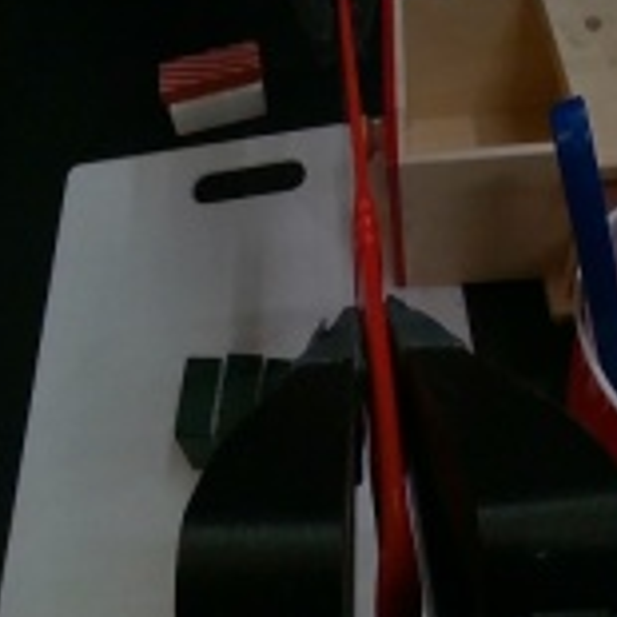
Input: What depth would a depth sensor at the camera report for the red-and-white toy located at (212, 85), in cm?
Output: From the lens, the red-and-white toy located at (212, 85) is about 45.6 centimetres away.
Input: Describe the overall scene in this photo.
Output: A dark gripper reaches over a white board with a slot-shaped handle hole, and a long red object runs between its jaws. Dark green blocks sit on the board, and a red-and-white block lies beyond it on a black surface. On the right are a light wooden box and a blue object sticking up by a red and white container.
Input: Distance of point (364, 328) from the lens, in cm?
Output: Point (364, 328) sits 12.7 centimetres from the camera.
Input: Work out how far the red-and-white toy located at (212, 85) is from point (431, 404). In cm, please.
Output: The actual distance between the red-and-white toy located at (212, 85) and point (431, 404) is close to 39.5 centimetres.
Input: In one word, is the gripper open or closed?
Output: Closed
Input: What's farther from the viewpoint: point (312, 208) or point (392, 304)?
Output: Of point (312, 208) and point (392, 304), the one with the larger depth is point (312, 208).
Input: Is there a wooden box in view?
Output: Yes, there is.
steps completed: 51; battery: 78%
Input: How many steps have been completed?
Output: 51 steps have been completed.
